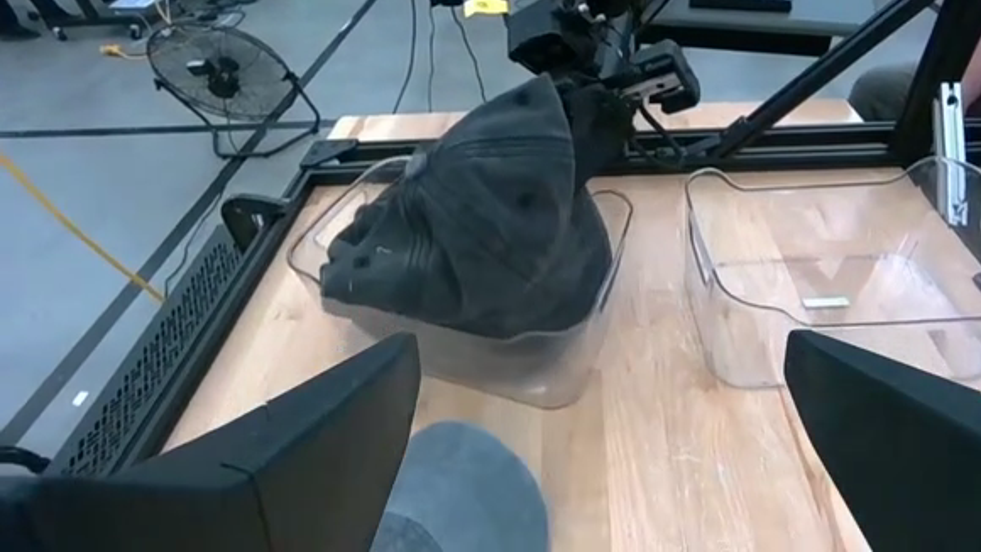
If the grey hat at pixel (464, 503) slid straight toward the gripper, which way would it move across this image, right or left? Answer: right
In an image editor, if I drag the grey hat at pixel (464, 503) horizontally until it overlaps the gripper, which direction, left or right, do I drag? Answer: right
